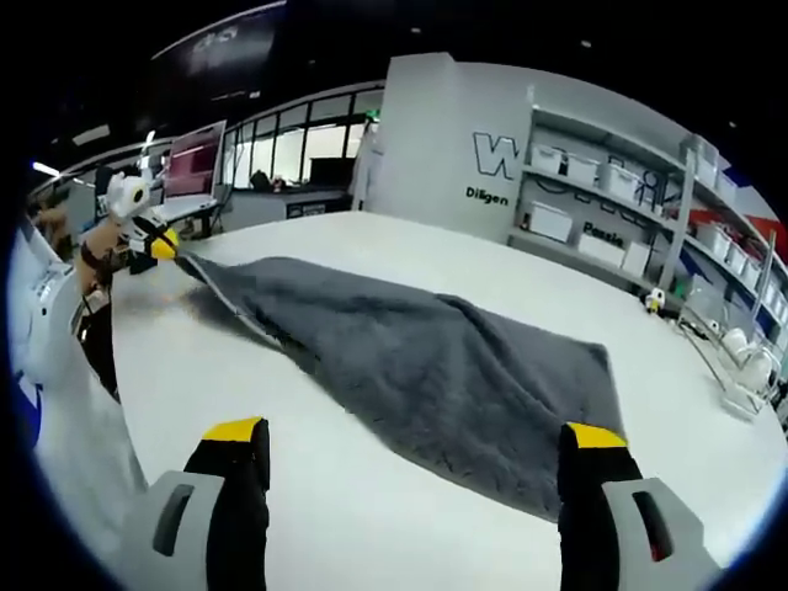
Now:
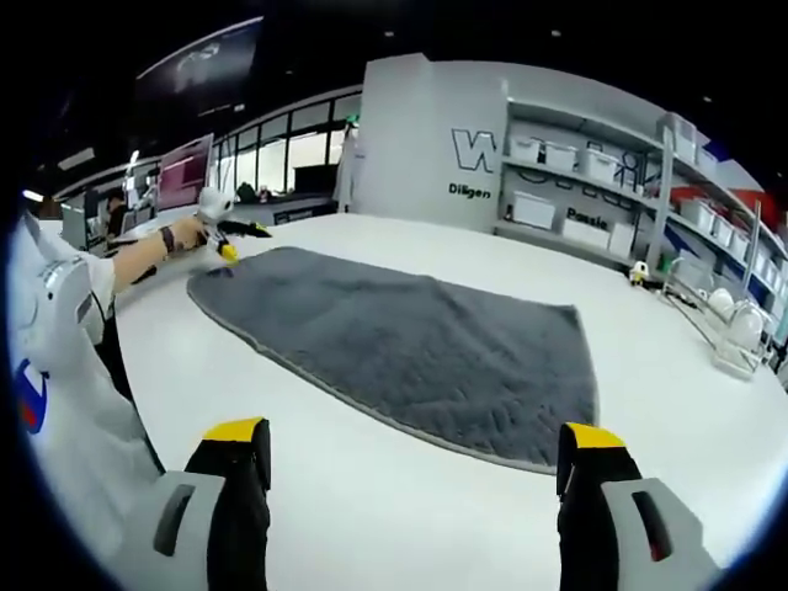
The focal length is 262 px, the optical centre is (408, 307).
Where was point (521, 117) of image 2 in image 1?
[544, 126]
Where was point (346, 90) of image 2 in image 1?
[368, 84]
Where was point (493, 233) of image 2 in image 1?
[508, 243]
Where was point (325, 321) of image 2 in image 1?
[342, 349]
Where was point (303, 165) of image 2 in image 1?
[320, 156]
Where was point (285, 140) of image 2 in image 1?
[303, 130]
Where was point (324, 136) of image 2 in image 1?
[343, 128]
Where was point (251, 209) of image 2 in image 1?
[264, 198]
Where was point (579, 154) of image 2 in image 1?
[600, 168]
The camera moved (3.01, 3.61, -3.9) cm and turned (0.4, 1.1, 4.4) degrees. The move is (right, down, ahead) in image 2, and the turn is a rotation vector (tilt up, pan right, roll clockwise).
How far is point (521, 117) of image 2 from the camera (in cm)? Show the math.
Match in image 1: (544, 126)
Lens distortion: too large to triangulate
Depth by eye ≈ 190.0 cm
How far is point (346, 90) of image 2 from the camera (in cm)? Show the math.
Match in image 1: (368, 84)
Lens distortion: too large to triangulate
Depth by eye ≈ 294.6 cm
